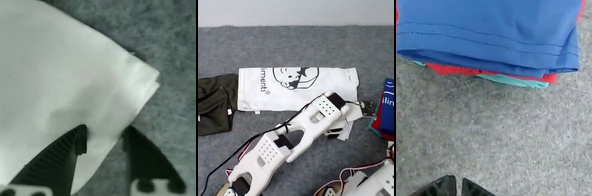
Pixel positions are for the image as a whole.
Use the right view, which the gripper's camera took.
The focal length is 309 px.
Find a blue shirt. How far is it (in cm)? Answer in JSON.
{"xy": [485, 10], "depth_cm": 21.0}
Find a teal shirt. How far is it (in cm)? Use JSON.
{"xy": [515, 82], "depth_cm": 27.2}
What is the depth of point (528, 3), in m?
0.22
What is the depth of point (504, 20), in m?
0.21
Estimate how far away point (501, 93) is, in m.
0.28
